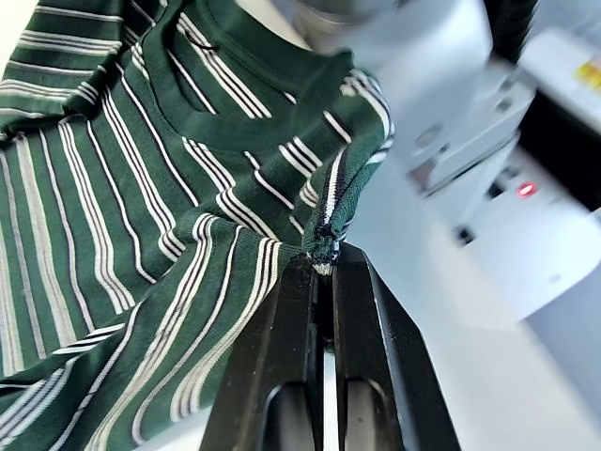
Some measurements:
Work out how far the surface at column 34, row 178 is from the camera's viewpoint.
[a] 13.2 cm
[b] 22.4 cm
b
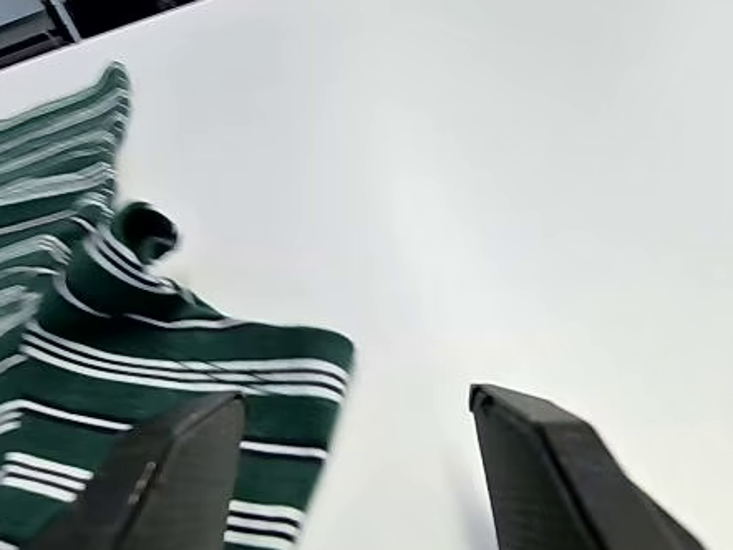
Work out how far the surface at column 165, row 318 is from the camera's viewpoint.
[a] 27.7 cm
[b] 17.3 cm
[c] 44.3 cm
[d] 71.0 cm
b
